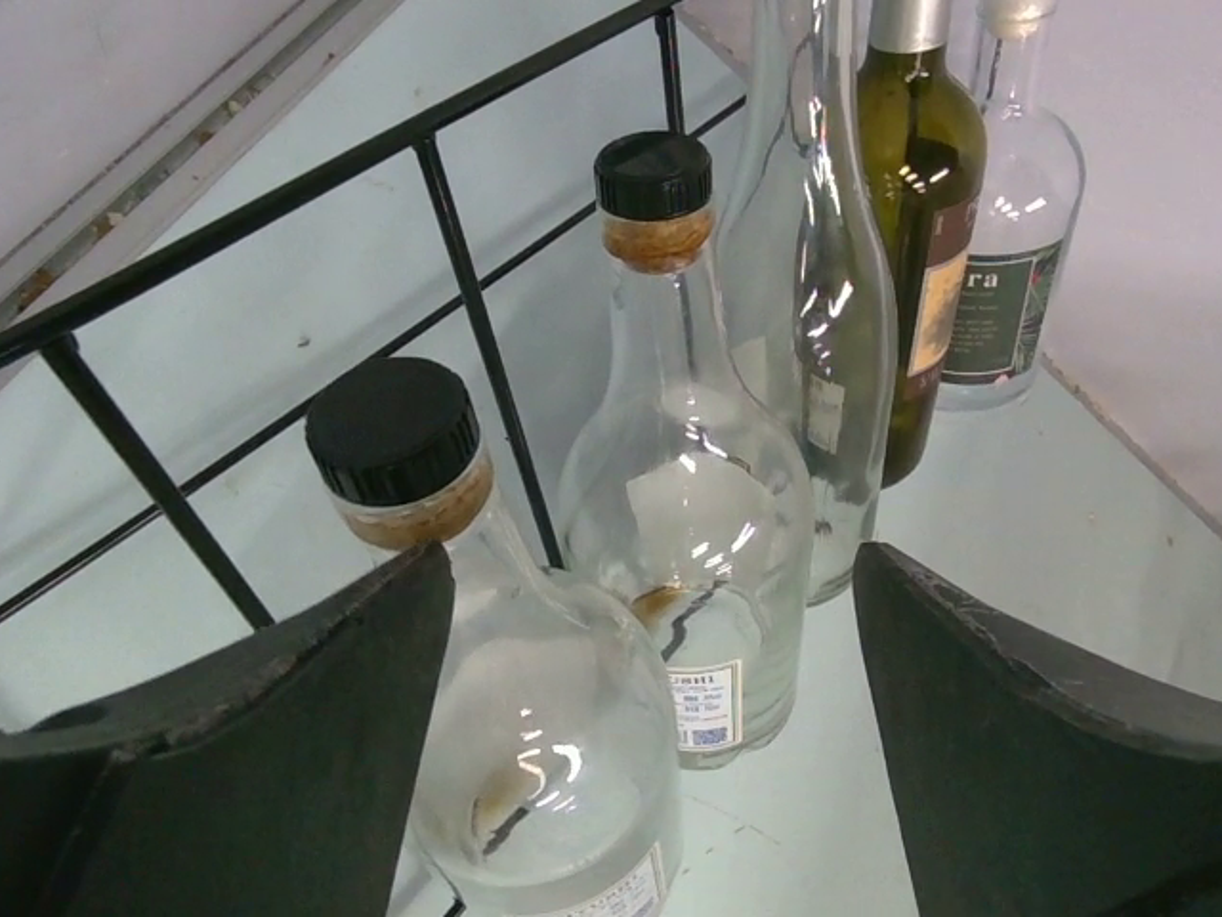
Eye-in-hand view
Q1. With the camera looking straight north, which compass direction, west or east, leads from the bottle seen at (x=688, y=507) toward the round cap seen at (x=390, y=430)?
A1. West

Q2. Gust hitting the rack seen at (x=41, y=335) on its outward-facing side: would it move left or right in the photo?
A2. Right

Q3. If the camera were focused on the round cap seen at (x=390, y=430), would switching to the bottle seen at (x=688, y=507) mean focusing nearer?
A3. No

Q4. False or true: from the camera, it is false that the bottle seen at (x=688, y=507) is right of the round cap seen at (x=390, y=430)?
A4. False

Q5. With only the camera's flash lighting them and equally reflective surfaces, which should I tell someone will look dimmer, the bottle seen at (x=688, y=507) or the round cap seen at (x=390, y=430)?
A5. The bottle

